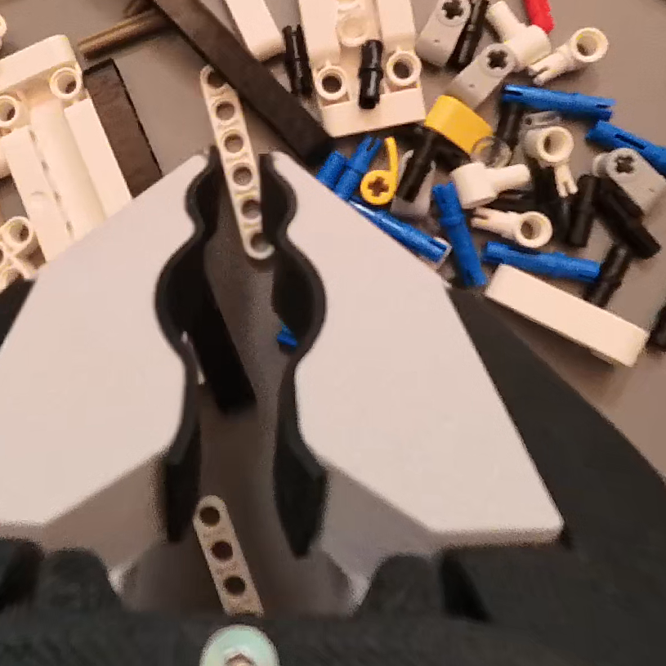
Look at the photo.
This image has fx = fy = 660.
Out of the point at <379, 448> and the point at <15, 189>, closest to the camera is the point at <379, 448>.
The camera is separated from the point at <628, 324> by 14.5 centimetres.
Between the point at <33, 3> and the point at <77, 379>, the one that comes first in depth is the point at <77, 379>.
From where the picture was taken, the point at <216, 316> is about 14.9 centimetres away.
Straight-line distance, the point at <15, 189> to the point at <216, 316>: 5.9 centimetres.
